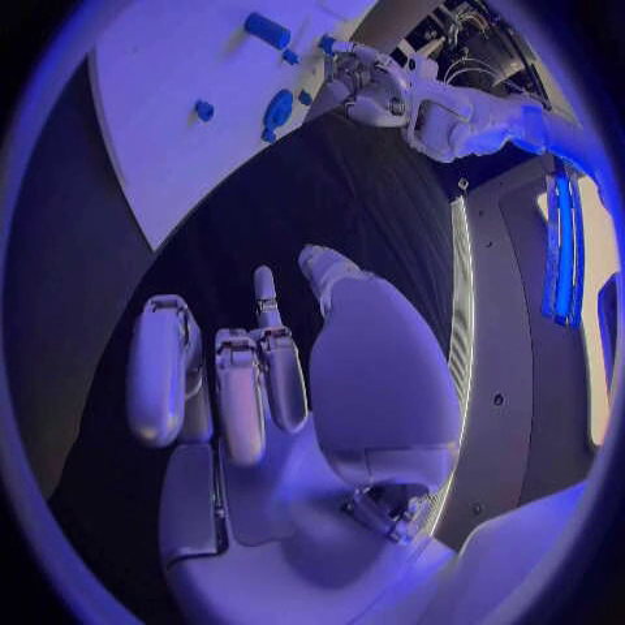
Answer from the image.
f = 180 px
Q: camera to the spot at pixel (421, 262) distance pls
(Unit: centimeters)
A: About 129.3 cm from the camera.
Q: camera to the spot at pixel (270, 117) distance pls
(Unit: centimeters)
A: About 20.1 cm from the camera.
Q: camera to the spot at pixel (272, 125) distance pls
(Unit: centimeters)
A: About 21.7 cm from the camera.
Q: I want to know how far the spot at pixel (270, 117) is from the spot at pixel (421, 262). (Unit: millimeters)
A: Around 1504 mm, point to point.
